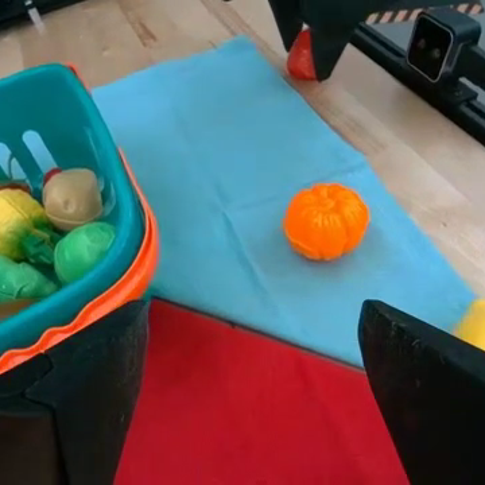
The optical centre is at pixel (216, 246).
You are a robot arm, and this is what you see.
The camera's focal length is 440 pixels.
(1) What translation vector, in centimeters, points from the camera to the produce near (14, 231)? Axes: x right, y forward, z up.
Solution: -14.1, 30.2, 1.2
